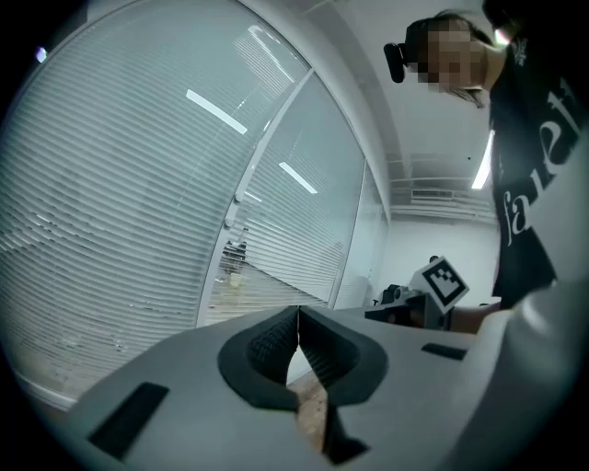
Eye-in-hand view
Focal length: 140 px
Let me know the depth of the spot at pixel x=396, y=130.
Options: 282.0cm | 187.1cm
187.1cm
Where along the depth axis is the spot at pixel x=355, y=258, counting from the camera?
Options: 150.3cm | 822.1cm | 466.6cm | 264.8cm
150.3cm
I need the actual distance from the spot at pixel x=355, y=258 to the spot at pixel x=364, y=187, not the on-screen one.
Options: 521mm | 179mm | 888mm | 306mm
888mm
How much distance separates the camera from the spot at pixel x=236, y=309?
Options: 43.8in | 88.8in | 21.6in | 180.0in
21.6in
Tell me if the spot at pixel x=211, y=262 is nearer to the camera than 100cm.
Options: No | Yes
Yes
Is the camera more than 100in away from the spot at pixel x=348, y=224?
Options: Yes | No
No
